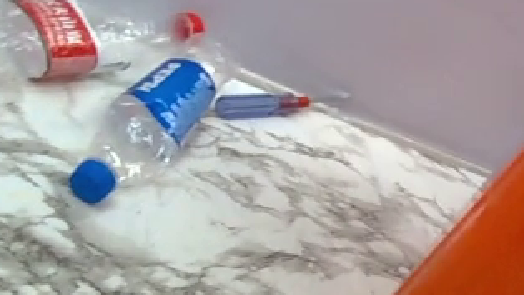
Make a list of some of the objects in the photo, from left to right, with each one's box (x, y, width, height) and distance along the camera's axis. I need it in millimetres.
clear plastic bottle: [70, 42, 163, 163], 537 mm
blue screwdriver: [213, 93, 98, 27], 663 mm

